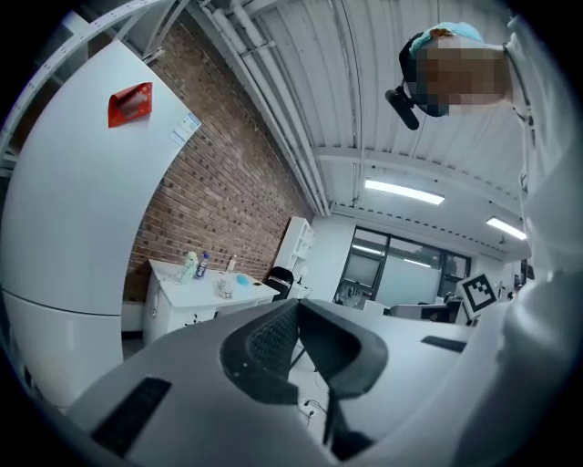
closer to viewer the spot at x=248, y=166 vs the spot at x=291, y=248: the spot at x=248, y=166
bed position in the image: not in frame
desk position in the image: x=196, y=293
